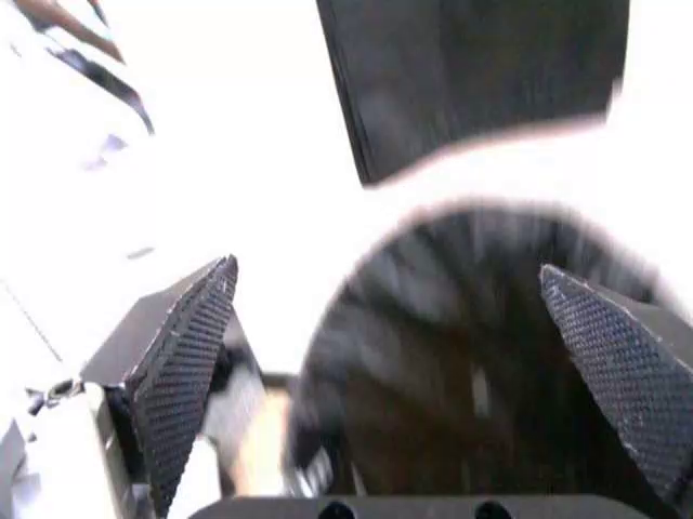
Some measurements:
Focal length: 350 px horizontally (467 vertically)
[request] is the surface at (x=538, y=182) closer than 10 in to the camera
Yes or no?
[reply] no
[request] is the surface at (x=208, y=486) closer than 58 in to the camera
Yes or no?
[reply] yes
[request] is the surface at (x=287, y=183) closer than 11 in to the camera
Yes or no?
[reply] no
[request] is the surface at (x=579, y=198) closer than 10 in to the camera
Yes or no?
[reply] no
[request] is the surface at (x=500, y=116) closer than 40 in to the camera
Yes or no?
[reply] yes
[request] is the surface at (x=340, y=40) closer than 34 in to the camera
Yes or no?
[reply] yes
